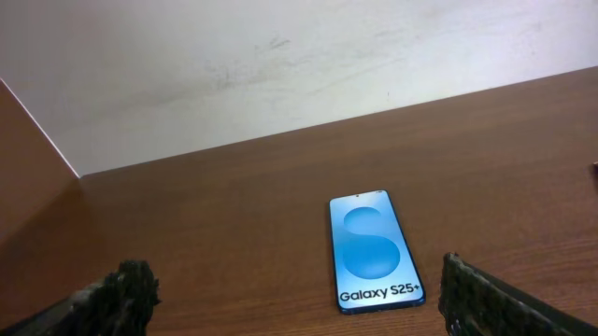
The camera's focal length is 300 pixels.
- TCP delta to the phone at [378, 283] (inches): 2.9 to the right / 5.6 down / 5.2 forward
